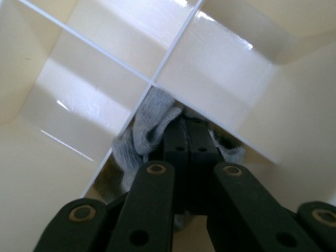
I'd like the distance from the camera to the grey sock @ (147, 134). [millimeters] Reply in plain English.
Measured from the camera, the grey sock @ (147, 134) is 91 mm away.

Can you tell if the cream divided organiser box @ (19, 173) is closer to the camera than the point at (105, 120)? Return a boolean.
true

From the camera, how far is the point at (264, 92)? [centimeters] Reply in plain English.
The point at (264, 92) lies at roughly 12.8 cm from the camera.

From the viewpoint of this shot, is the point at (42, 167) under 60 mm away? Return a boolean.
false

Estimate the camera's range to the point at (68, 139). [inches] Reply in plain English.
The camera sees the point at (68, 139) at a depth of 5.1 in.

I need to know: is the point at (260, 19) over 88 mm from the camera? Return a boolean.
true

